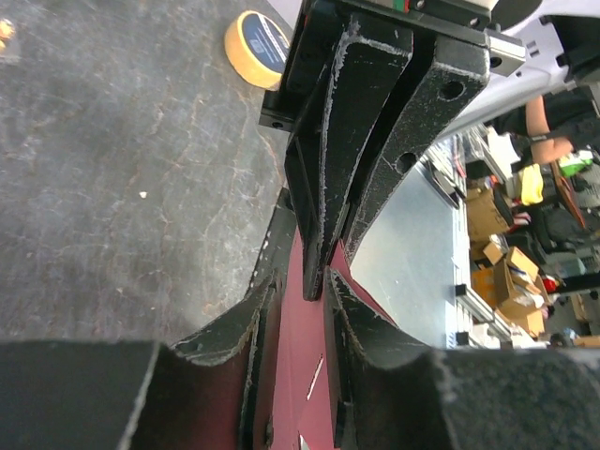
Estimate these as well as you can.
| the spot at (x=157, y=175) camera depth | 15.2 inches. |
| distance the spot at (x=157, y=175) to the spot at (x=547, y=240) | 158.0 inches. |
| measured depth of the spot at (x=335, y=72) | 4.6 inches. |
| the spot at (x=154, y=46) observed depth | 17.0 inches. |
